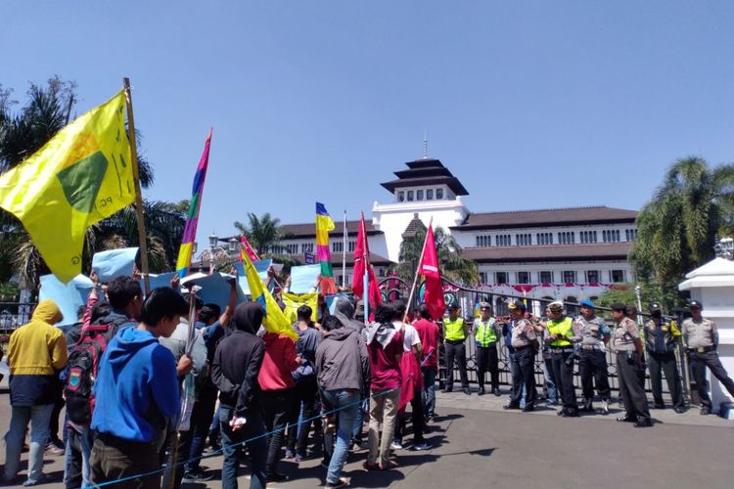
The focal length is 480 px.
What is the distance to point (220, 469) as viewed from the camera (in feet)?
17.7

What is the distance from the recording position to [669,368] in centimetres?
816

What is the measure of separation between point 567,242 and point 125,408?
55.7 meters

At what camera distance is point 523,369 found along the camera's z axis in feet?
27.2

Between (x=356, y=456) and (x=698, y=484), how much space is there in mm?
3662

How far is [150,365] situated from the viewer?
2.72m

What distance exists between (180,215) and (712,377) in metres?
15.5

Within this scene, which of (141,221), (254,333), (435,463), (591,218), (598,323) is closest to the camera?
(141,221)

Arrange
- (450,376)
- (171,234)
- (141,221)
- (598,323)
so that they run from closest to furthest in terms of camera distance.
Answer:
1. (141,221)
2. (598,323)
3. (450,376)
4. (171,234)

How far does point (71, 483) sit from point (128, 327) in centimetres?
252

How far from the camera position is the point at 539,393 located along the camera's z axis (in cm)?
995

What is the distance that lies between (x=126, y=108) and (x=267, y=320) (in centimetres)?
226

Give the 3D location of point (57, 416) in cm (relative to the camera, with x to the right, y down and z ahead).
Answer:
(-413, 229, 636)

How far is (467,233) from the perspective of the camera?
57281 millimetres

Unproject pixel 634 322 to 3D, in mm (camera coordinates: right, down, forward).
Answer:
(4306, 1252, 7664)

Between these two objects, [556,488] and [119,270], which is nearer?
[556,488]

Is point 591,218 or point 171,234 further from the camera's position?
point 591,218

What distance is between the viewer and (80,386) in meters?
4.00

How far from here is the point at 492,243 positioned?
56.1m

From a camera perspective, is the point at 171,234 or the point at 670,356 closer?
the point at 670,356

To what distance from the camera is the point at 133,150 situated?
388cm

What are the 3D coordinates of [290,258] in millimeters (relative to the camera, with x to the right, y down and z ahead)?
(-6939, 1282, 43031)

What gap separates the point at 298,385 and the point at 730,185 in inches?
1030
